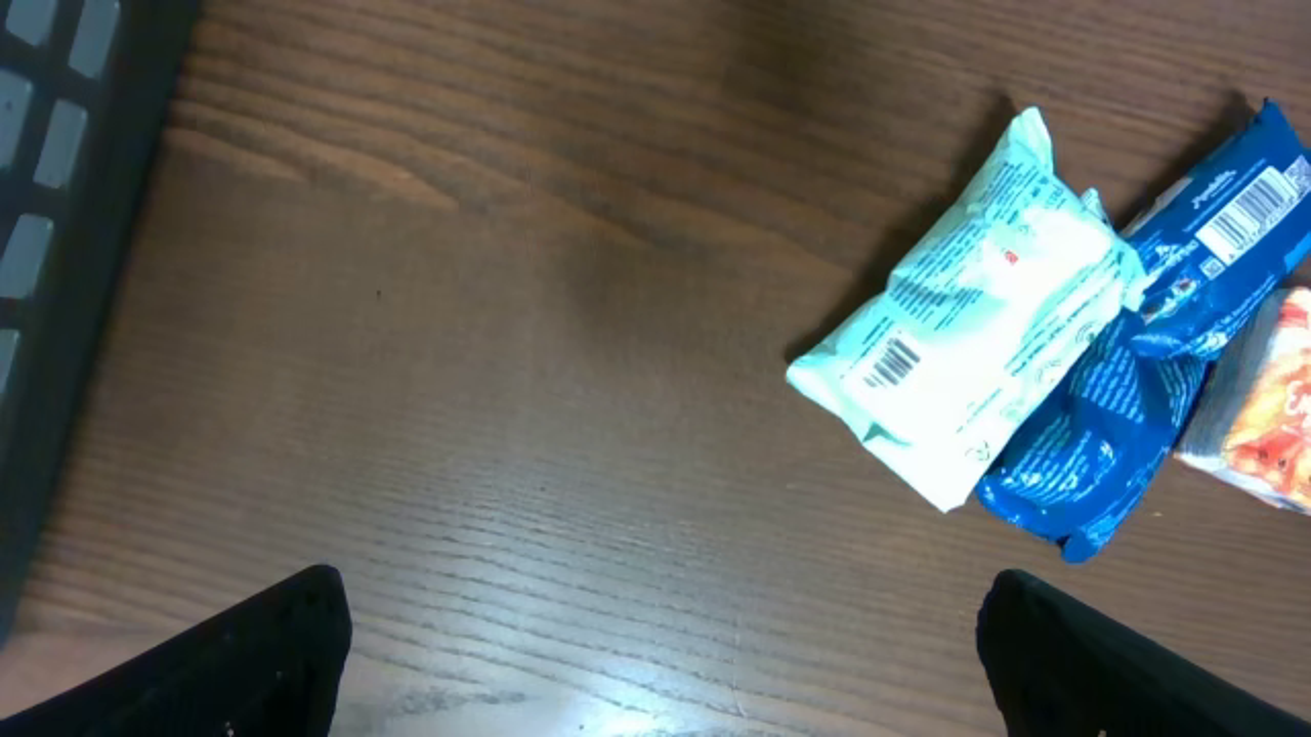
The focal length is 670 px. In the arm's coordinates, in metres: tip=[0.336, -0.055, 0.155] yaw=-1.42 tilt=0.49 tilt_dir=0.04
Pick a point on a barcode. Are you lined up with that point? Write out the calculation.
Barcode: at (1262, 203)
Spot straight below the gripper: (633, 468)
Gap right in the picture ~ 0.227 m
Gap up in the picture ~ 0.101 m
Picture right, in the arm's axes = (cos(yaw), sin(yaw)) = (cos(-1.42), sin(-1.42)) = (0.150, -0.989)
Picture up, in the arm's axes = (-sin(yaw), cos(yaw)) = (0.989, 0.150)
Move = gap right * picture right + gap up * picture up = 0.227 * (0.150, -0.989) + 0.101 * (0.989, 0.150) = (0.134, -0.209) m
Goal = tip + move = (0.336, -0.055) + (0.134, -0.209) = (0.470, -0.264) m
Distance to move = sqrt(0.134**2 + (-0.209)**2) = 0.248 m
Lined up (within 0.02 m)? 0.248 >= 0.02, so no
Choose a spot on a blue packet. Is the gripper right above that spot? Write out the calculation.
Blue packet: at (1217, 238)
Spot straight below the gripper: (633, 468)
Gap right in the picture ~ 0.211 m
Gap up in the picture ~ 0.088 m
Picture right, in the arm's axes = (cos(yaw), sin(yaw)) = (cos(-1.42), sin(-1.42)) = (0.150, -0.989)
Picture up, in the arm's axes = (-sin(yaw), cos(yaw)) = (0.989, 0.150)
Move = gap right * picture right + gap up * picture up = 0.211 * (0.150, -0.989) + 0.088 * (0.989, 0.150) = (0.119, -0.195) m
Goal = tip + move = (0.336, -0.055) + (0.119, -0.195) = (0.455, -0.250) m
Distance to move = sqrt(0.119**2 + (-0.195)**2) = 0.228 m
Lined up (within 0.02 m)? 0.228 >= 0.02, so no
